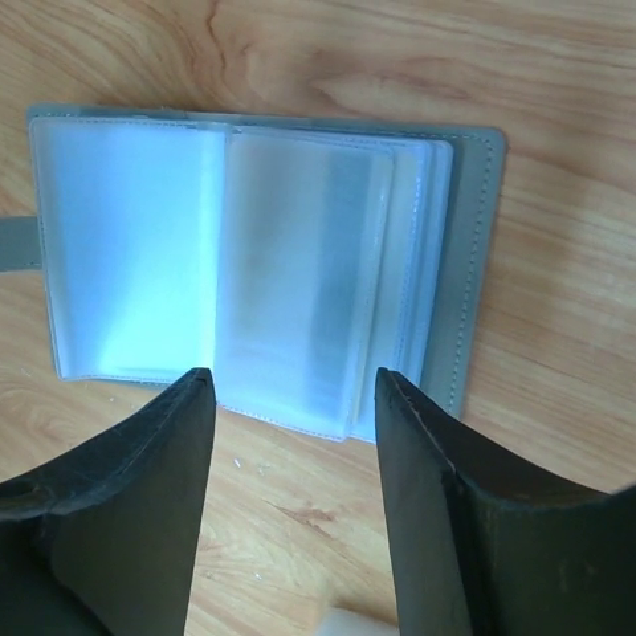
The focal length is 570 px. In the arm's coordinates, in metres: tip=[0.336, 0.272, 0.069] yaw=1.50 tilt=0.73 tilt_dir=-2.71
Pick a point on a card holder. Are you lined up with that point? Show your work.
Card holder: at (263, 248)
Spot straight below the gripper: (323, 344)
Error right in the picture ≈ -0.019 m
Error up in the picture ≈ 0.030 m
Picture right, in the arm's axes = (cos(yaw), sin(yaw)) = (cos(1.50), sin(1.50)) = (0.071, 0.997)
Picture up, in the arm's axes = (-sin(yaw), cos(yaw)) = (-0.997, 0.071)
Move = error right × picture right + error up × picture up = -0.019 × (0.071, 0.997) + 0.030 × (-0.997, 0.071) = (-0.031, -0.017) m
Goal = tip + move = (0.336, 0.272) + (-0.031, -0.017) = (0.305, 0.255) m
Length of the move = √((-0.031)² + (-0.017)²) = 0.035 m
Lined up (within 0.02 m)? 0.035 ≥ 0.02, so no
